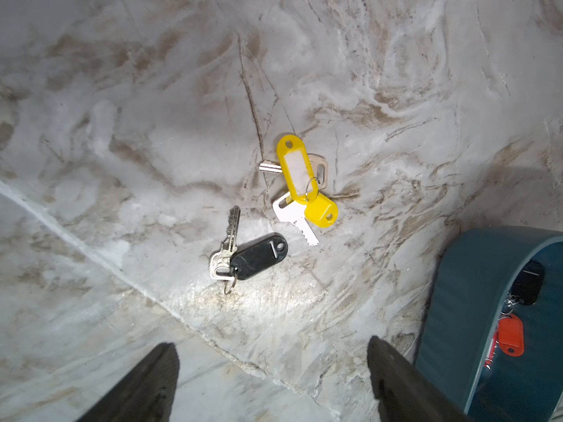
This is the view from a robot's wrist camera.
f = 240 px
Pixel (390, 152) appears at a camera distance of 21 cm.
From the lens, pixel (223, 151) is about 16 cm away.
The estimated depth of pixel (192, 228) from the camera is 17 cm.
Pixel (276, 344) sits 21 cm from the camera.
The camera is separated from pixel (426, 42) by 19 cm.
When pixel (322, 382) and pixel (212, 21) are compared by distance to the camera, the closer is pixel (212, 21).
